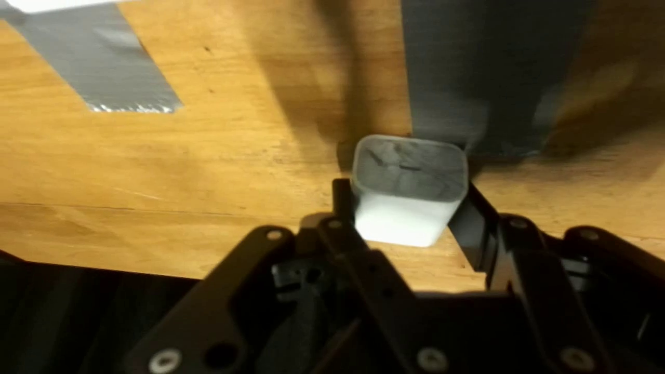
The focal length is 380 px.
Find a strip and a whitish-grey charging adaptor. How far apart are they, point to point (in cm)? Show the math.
Strip: pixel (104, 55), depth ≈ 14.0 cm
Whitish-grey charging adaptor: pixel (400, 221), depth ≈ 15.1 cm
Difference in the image plane ≈ 12.6 cm
Depth difference = 15.1 - 14.0 = 1.1 cm
Total distance = √(difference in the image plane² + depth difference²) = √(12.6² + 1.1²) = 12.6 cm
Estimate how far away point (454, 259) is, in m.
0.247
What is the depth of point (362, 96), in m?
0.136
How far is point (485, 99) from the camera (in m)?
0.128
